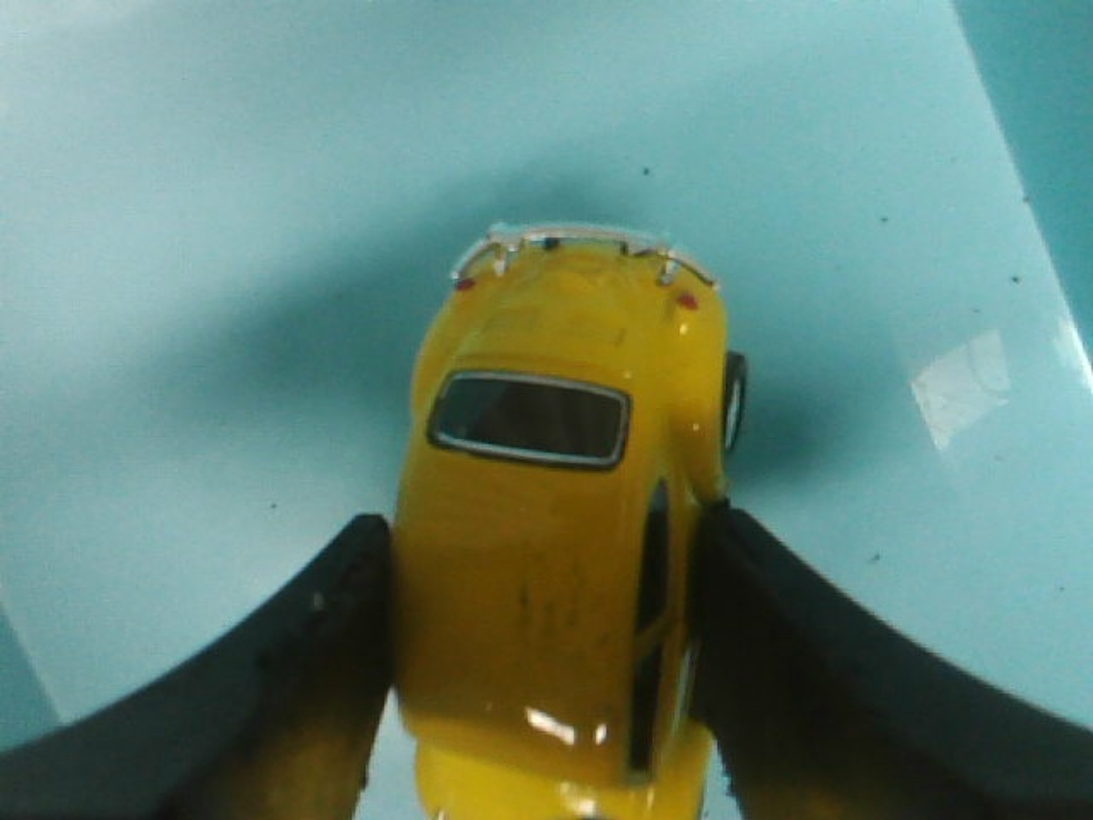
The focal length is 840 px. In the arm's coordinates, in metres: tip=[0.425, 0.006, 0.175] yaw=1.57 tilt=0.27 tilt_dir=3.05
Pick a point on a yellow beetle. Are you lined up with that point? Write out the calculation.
Yellow beetle: at (578, 400)
Where the gripper would land: (544, 615)
Offset right in the image ≈ 0.003 m
Offset up in the image ≈ 0.032 m
Image right, in the arm's axes = (cos(yaw), sin(yaw)) = (cos(1.57), sin(1.57)) = (0.001, 1.000)
Image up, in the arm's axes = (-sin(yaw), cos(yaw)) = (-1.000, 0.001)
Move = offset right × image right + offset up × image up = 0.003 × (0.001, 1.000) + 0.032 × (-1.000, 0.001) = (-0.032, 0.003) m
Target = tip + move = (0.425, 0.006) + (-0.032, 0.003) = (0.393, 0.009) m
Distance to move = √((-0.032)² + 0.003²) = 0.032 m
Lined up (within 0.02 m)? 0.032 ≥ 0.02, so no
